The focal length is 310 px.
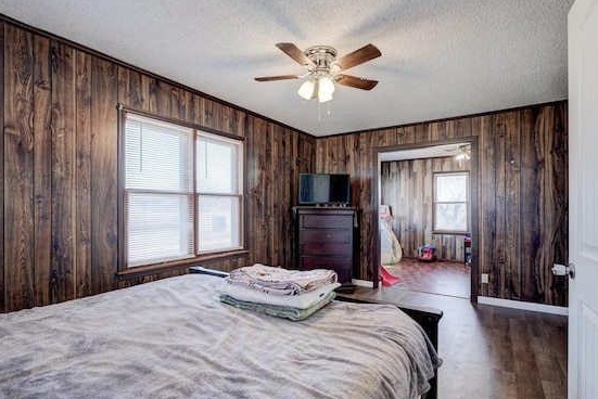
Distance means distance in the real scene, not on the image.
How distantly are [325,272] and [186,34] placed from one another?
1.89 meters

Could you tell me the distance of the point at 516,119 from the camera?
388cm

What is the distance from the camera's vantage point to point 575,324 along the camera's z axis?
134 cm

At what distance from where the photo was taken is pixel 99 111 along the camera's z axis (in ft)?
7.94

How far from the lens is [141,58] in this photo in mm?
2522

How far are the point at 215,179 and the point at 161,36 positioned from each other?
1588mm

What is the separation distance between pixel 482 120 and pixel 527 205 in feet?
3.91

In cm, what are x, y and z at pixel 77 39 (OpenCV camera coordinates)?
(-161, -116, 224)

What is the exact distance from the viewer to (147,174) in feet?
9.11

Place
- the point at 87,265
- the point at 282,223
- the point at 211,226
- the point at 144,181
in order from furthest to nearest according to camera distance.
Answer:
the point at 282,223
the point at 211,226
the point at 144,181
the point at 87,265

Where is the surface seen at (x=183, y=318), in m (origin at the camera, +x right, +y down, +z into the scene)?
(-0.55, 0.57, 1.45)

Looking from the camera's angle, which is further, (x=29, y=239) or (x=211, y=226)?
(x=211, y=226)

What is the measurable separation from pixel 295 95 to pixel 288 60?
0.81m

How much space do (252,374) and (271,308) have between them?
0.54 m

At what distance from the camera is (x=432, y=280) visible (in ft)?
17.1

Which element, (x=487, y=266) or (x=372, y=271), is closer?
(x=487, y=266)

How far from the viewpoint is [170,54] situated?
97.5 inches

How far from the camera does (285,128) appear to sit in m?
4.59

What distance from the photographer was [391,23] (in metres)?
2.08

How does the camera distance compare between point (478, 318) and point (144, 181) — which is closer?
point (144, 181)

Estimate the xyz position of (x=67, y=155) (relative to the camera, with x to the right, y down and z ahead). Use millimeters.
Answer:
(-1691, -318, 2218)

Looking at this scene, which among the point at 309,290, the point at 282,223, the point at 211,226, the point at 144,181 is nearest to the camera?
the point at 309,290

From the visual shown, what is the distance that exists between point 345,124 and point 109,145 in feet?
10.1
